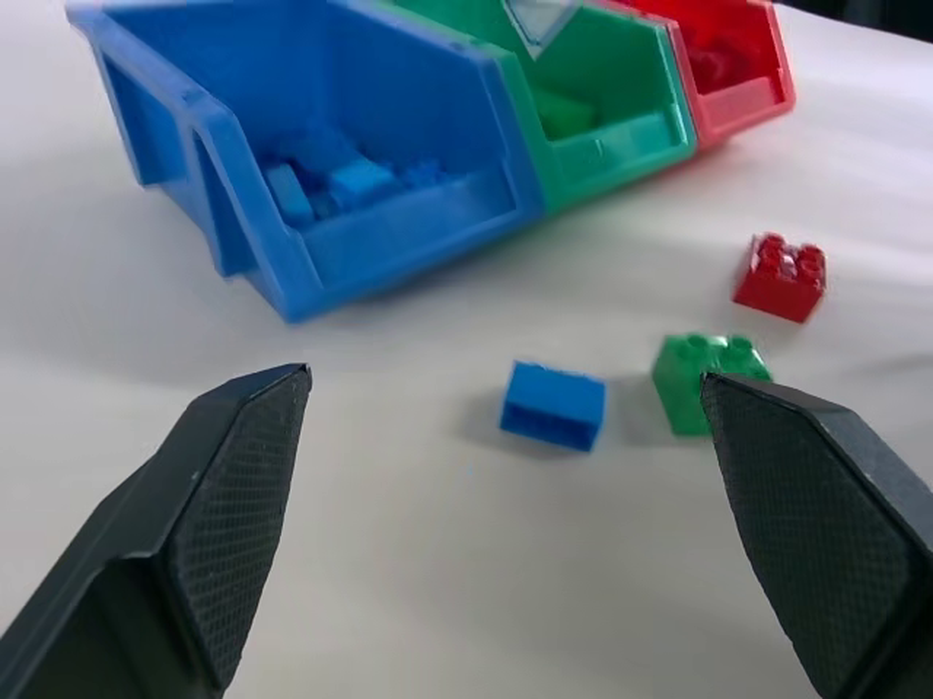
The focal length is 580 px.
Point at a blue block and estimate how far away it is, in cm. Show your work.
Pixel: (551, 407)
Opposite edges: (506, 394), (602, 418)
Span in the image = sqrt((602 - 506)^2 + (418 - 394)^2) = 99 px
Physical span ≈ 3.1 cm
Distance = focal length * physical span / span in the image = 580 * 3.1 / 99 = 18.2 cm
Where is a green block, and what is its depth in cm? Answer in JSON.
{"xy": [688, 356], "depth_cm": 19.9}
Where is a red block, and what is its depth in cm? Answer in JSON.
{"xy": [782, 277], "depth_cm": 24.1}
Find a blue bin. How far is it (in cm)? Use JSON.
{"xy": [201, 115], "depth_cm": 17.5}
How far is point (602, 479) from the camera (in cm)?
17.3
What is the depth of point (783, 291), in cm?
24.2
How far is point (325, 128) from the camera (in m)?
0.306
